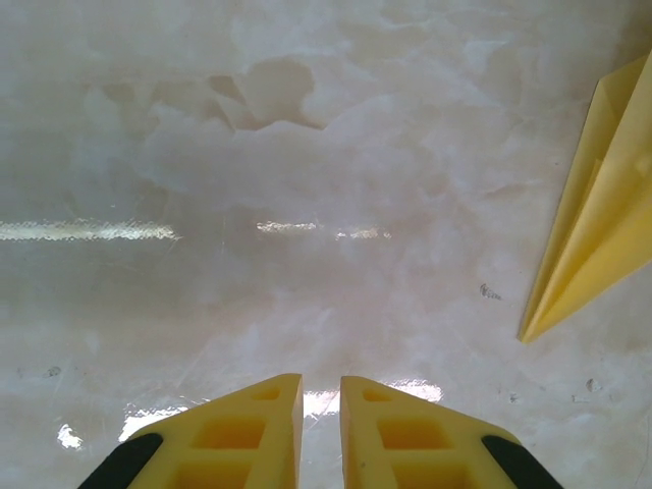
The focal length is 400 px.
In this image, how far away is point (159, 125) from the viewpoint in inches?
5.66

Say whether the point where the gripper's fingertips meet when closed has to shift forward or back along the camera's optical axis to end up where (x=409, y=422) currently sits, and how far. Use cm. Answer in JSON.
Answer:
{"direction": "back", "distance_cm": 2.3}

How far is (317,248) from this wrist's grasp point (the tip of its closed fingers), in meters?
0.076

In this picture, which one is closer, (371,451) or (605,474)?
(371,451)

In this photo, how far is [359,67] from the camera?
0.160m

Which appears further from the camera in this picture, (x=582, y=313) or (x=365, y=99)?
(x=582, y=313)

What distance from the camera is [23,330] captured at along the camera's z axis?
13.8 centimetres

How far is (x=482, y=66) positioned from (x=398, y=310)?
112 mm

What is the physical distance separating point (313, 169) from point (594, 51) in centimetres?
14.9

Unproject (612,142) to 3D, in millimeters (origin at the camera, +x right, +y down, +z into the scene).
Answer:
(144, -52, 194)

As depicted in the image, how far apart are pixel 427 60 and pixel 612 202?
11.8 cm

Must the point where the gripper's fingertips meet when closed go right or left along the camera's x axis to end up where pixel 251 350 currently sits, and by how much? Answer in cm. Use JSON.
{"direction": "left", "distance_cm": 2.8}

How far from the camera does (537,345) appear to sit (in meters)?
0.192

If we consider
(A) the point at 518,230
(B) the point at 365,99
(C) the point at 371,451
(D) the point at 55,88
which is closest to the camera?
(C) the point at 371,451

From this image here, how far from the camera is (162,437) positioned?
6.2 cm

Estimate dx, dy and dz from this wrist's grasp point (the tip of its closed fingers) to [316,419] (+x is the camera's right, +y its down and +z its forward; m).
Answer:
(-0.002, 0.037, 0.074)

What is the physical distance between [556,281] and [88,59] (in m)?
0.217

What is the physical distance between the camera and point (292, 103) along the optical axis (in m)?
0.155

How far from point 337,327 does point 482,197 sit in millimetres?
87

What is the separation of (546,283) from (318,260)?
0.113 metres

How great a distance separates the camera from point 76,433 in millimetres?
145

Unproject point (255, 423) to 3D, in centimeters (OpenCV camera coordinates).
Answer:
(-1.1, 3.1, 7.0)

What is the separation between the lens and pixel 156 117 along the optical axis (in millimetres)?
143

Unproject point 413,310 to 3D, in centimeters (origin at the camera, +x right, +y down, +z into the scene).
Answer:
(4.1, 2.7, 17.4)

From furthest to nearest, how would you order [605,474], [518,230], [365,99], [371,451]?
[605,474]
[518,230]
[365,99]
[371,451]

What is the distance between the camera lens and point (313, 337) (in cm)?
16.4

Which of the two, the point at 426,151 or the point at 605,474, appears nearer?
the point at 426,151
